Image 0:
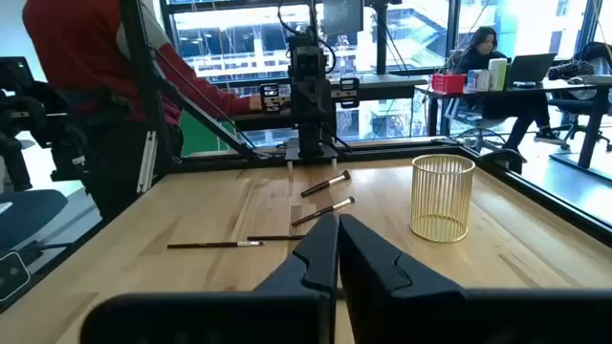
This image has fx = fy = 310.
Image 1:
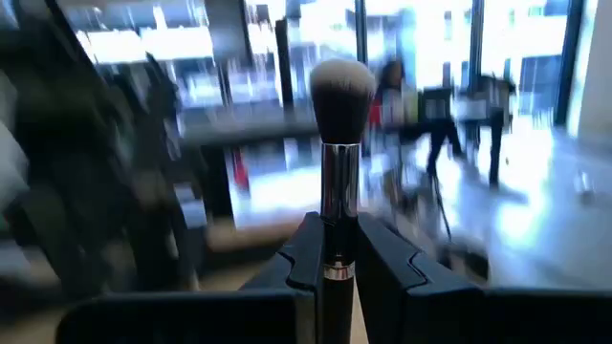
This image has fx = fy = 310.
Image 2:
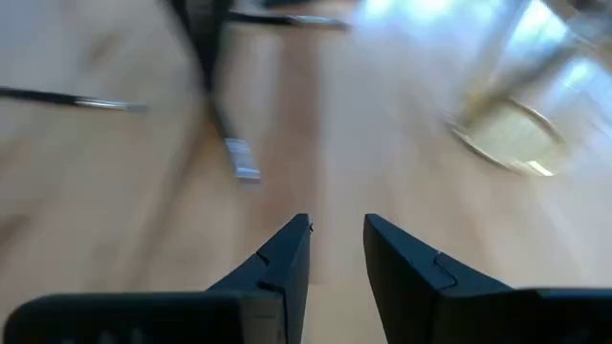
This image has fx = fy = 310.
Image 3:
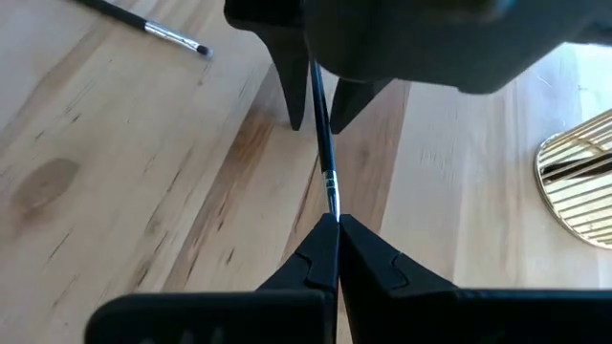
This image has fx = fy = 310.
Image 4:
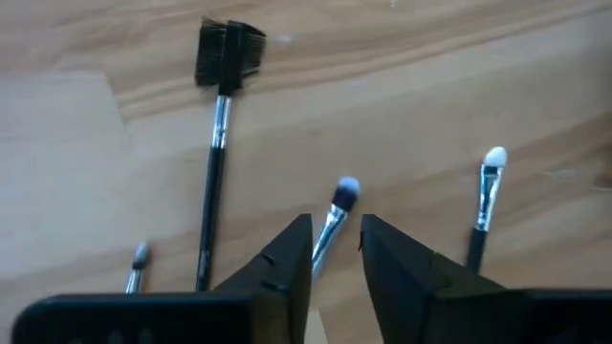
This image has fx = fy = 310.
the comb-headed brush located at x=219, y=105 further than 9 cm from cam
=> yes
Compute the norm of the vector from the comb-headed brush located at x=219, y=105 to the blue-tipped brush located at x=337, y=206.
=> Estimated: 6.7 cm.
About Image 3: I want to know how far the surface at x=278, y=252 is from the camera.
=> Roughly 14.6 cm.
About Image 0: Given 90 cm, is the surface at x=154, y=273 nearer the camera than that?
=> yes
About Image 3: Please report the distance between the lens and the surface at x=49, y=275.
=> The depth is 12.4 cm.
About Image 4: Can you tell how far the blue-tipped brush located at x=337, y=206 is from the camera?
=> About 14.1 cm.
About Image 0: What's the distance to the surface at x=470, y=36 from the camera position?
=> Depth: 302.3 cm.
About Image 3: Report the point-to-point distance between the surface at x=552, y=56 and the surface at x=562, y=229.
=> Somewhere around 15.2 cm.
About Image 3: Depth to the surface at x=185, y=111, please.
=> Looks like 16.4 cm.
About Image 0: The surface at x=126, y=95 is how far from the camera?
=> Roughly 74.8 cm from the viewpoint.
